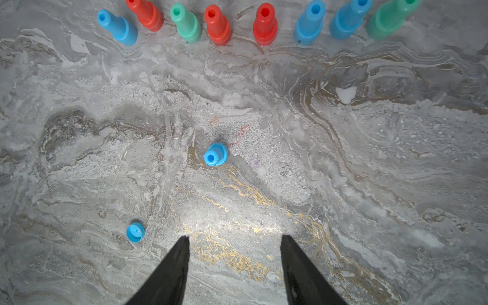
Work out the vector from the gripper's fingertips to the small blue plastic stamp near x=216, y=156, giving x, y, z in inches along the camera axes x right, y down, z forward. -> (-0.9, -1.7, 3.6)
